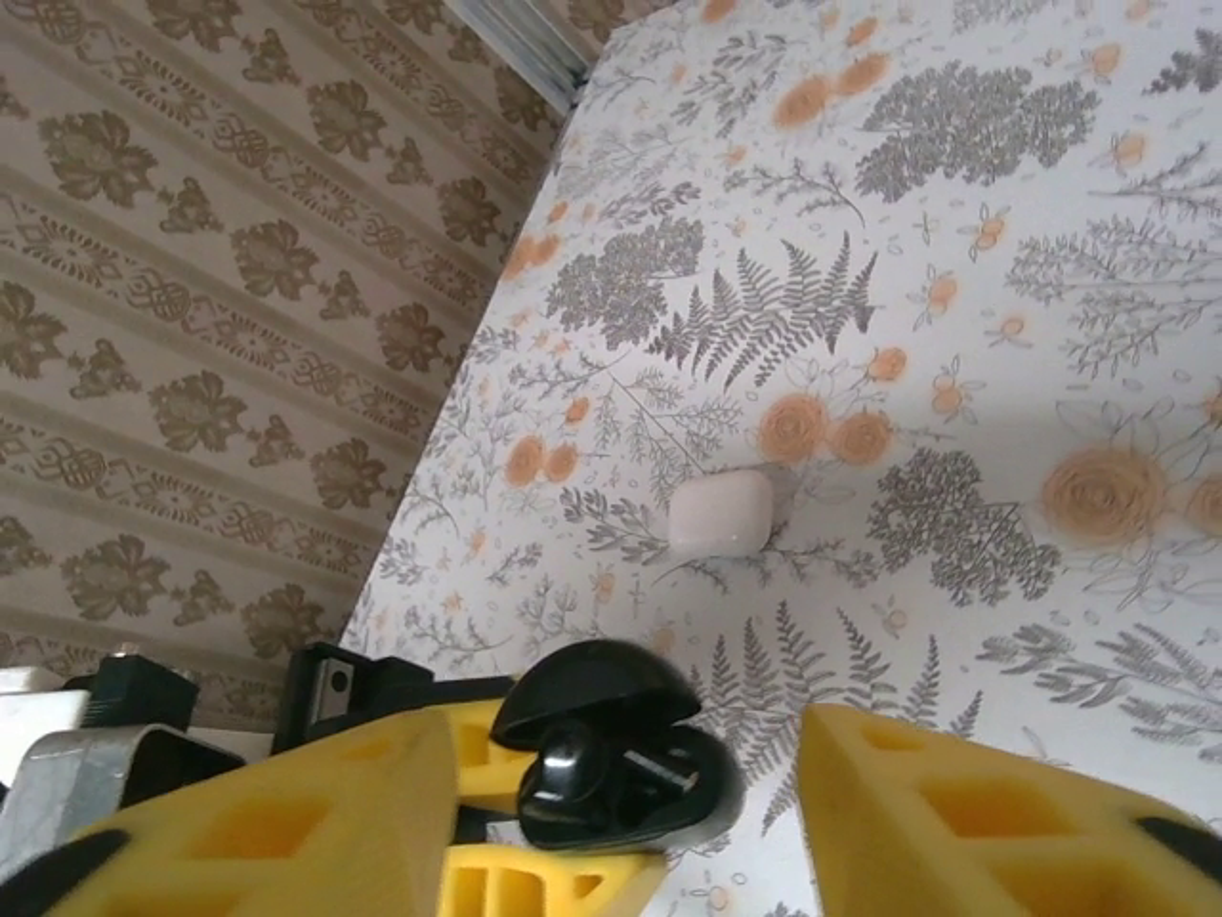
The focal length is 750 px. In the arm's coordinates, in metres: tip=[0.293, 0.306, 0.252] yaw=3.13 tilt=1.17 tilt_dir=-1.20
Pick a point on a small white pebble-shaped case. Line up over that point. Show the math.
Small white pebble-shaped case: pixel (722, 514)
Spot straight below the gripper: (1100, 856)
Error right in the image ≈ -0.115 m
Error up in the image ≈ 0.163 m
Image right, in the arm's axes = (cos(yaw), sin(yaw)) = (cos(3.13), sin(3.13)) = (-1.000, 0.012)
Image up, in the arm's axes = (-sin(yaw), cos(yaw)) = (-0.012, -1.000)
Move = error right * image right + error up * image up = -0.115 * (-1.000, 0.012) + 0.163 * (-0.012, -1.000) = (0.113, -0.164) m
Target = tip + move = (0.293, 0.306) + (0.113, -0.164) = (0.406, 0.142) m
Distance to move = sqrt(0.113^2 + (-0.164)^2) = 0.199 m
Lined up before moving (within 0.02 m)? 0.199 >= 0.02, so no
